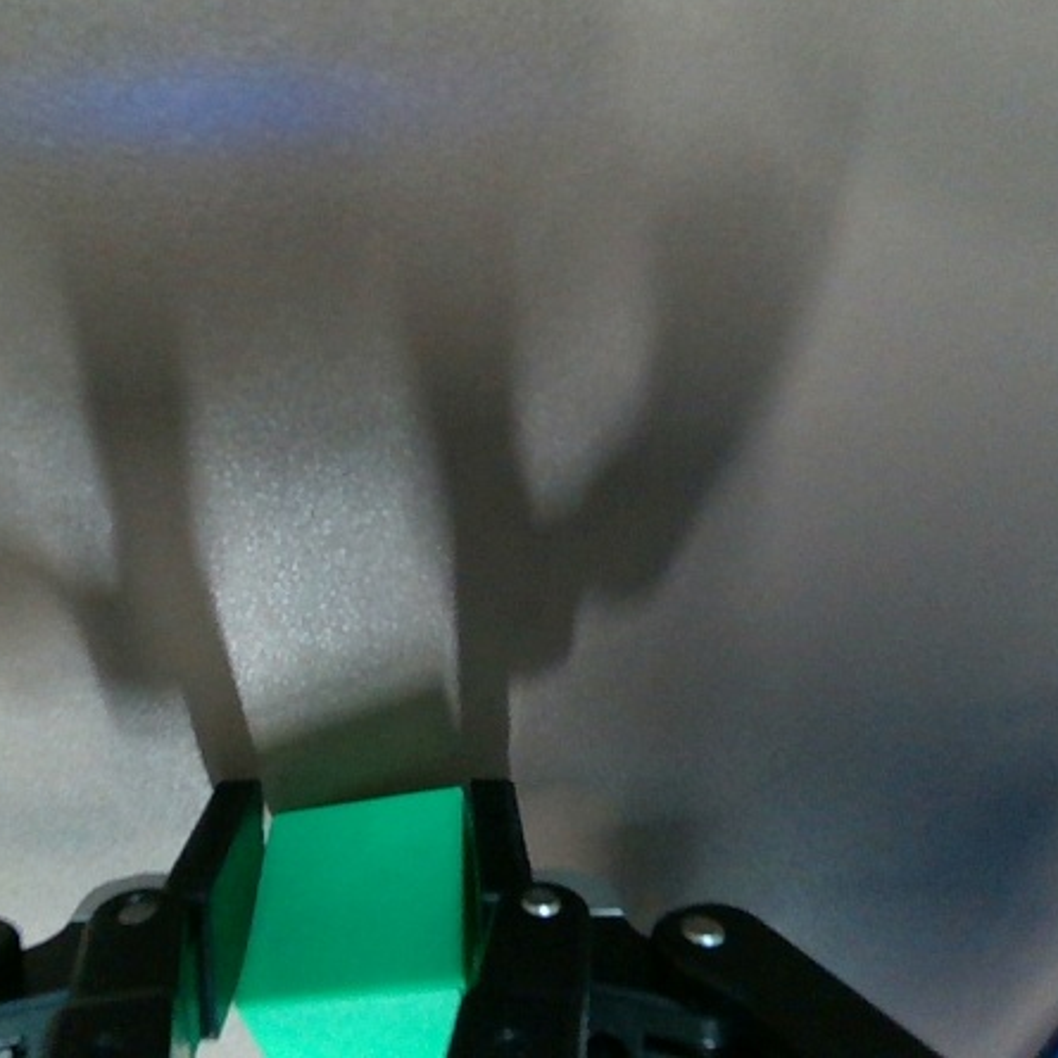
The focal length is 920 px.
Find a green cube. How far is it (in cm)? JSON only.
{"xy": [357, 937], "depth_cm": 13.3}
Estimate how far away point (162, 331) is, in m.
0.115
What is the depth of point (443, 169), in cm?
11.0
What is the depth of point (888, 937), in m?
0.220
